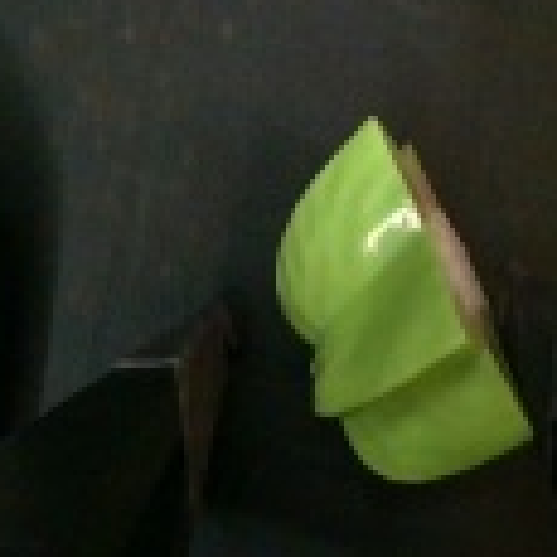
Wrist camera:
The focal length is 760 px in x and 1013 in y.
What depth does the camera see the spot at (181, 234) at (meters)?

Roughly 0.139 m.

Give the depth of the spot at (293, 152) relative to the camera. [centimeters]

Roughly 13.6 cm.

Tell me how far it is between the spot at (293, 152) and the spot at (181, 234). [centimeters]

Roughly 2.3 cm.

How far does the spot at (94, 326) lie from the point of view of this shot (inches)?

Roughly 5.6 in.

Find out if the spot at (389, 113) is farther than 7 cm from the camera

Yes.

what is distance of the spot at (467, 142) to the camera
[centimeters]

Roughly 13.4 cm.

